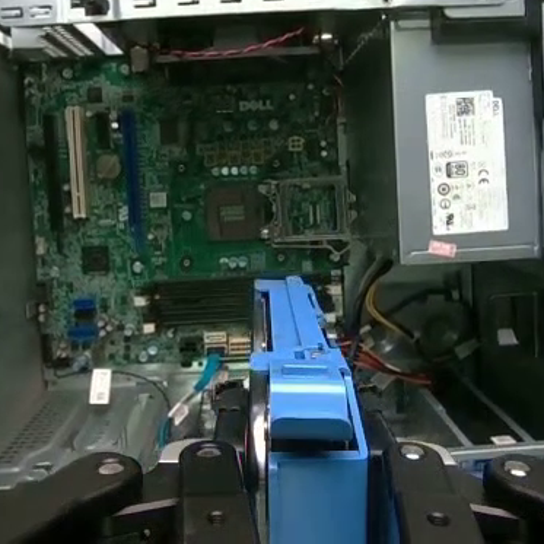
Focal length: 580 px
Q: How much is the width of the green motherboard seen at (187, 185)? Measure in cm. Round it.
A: 24
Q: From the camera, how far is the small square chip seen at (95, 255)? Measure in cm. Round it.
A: 45
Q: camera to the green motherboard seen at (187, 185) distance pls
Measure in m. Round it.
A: 0.45
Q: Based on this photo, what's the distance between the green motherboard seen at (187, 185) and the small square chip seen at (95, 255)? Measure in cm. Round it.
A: 9
